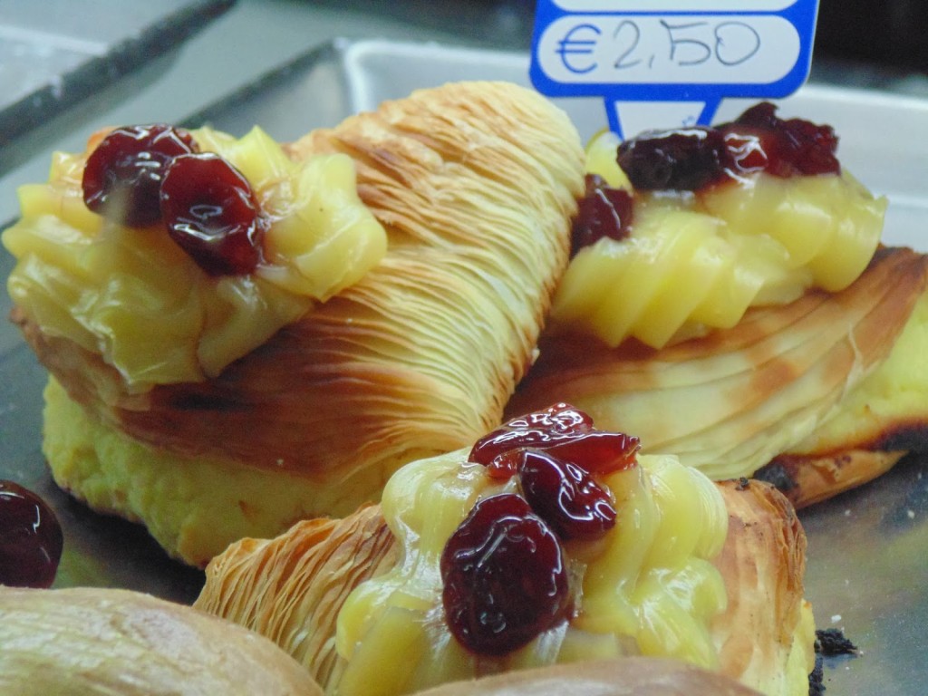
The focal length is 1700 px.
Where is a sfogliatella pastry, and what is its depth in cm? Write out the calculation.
Pixel: (286, 305)
Opposite edges: (45, 408), (579, 189)
Span in the image = sqrt((579 - 45)**2 + (408 - 189)**2) = 577 px
Actual span ~ 10.7 cm
Distance = focal length * actual span / span in the image = 1700 * 10.7 / 577 = 31.5 cm
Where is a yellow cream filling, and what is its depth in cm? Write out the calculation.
Pixel: (717, 253)
Opposite edges: (557, 292), (884, 214)
Span in the image = sqrt((884 - 557)**2 + (292 - 214)**2) = 336 px
Actual span ~ 6.8 cm
Distance = focal length * actual span / span in the image = 1700 * 6.8 / 336 = 34.4 cm
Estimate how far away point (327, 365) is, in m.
0.310
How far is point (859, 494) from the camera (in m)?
0.350
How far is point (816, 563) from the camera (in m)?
0.331
